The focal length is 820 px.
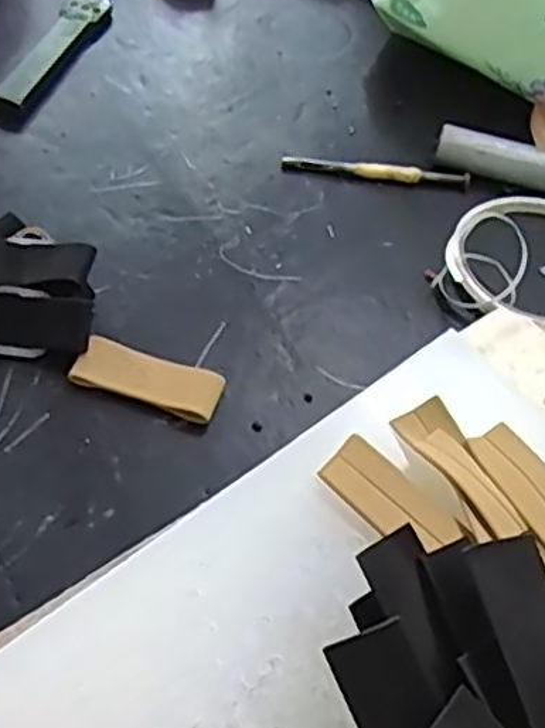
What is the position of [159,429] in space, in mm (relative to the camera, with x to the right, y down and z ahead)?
(-45, 26, 330)

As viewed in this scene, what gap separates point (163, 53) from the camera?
0.457 m

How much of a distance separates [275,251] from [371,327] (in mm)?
60

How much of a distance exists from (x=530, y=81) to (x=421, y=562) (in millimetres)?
285

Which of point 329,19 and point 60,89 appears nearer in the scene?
point 60,89

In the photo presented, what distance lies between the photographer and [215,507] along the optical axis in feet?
0.867

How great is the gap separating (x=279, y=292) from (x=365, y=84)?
0.518 feet

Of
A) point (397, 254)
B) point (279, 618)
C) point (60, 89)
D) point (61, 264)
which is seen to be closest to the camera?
point (279, 618)

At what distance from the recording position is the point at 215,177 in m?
0.407

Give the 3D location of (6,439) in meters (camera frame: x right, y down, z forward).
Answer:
(-0.102, 0.029, 0.321)

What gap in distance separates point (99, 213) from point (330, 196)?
113 mm

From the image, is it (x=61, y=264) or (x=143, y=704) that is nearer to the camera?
(x=143, y=704)

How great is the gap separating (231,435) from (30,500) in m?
0.079

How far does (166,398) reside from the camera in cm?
32.8

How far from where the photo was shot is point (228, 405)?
335 millimetres

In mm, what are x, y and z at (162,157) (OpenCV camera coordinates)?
(-56, -104, 410)

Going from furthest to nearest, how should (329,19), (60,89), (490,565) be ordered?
1. (329,19)
2. (60,89)
3. (490,565)

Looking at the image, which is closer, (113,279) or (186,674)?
(186,674)

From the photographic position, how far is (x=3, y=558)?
29.6 cm

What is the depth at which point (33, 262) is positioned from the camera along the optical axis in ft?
1.131

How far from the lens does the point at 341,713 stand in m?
0.234

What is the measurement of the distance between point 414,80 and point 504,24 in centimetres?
7.3

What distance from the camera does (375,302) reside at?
37.3cm
